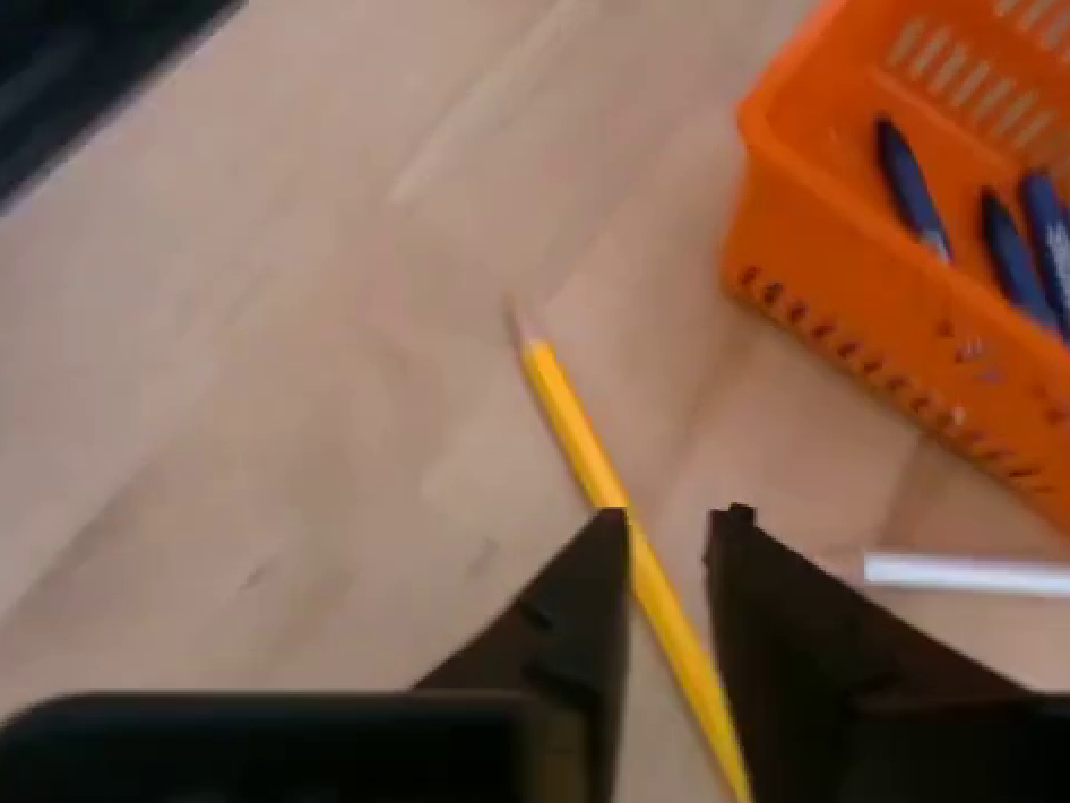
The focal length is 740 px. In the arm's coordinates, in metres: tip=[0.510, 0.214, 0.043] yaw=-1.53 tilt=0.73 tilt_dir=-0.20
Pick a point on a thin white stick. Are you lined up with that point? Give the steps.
Thin white stick: at (1064, 586)
Spot straight below the gripper: (614, 574)
Offset right in the image ≈ 0.107 m
Offset up in the image ≈ 0.000 m
Image right, in the arm's axes = (cos(yaw), sin(yaw)) = (cos(-1.53), sin(-1.53)) = (0.041, -0.999)
Image up, in the arm's axes = (-sin(yaw), cos(yaw)) = (0.999, 0.041)
Move = offset right × image right + offset up × image up = 0.107 × (0.041, -0.999) + 0.000 × (0.999, 0.041) = (0.004, -0.107) m
Goal = tip + move = (0.510, 0.214) + (0.004, -0.107) = (0.514, 0.107) m
Distance to move = √(0.004² + (-0.107)²) = 0.107 m
Lined up (within 0.02 m)? 0.107 ≥ 0.02, so no
